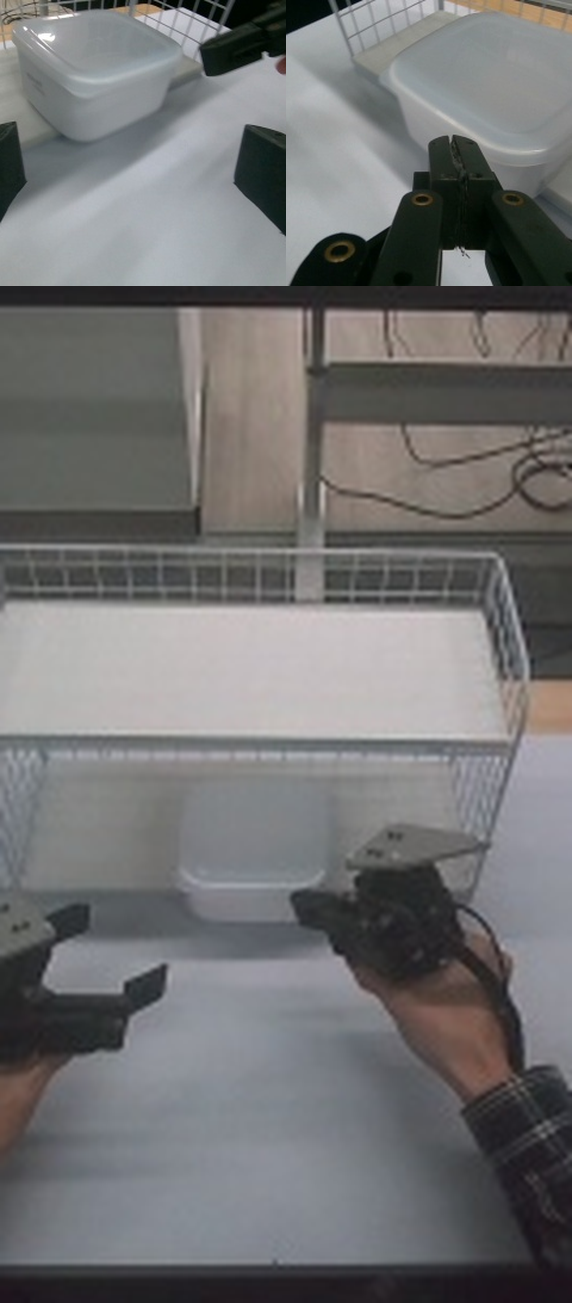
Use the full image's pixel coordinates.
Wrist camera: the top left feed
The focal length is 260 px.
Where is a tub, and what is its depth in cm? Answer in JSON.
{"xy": [98, 65], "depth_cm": 18.7}
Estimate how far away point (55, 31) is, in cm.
22.3
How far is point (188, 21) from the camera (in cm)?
53.4
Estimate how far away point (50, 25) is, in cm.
22.5
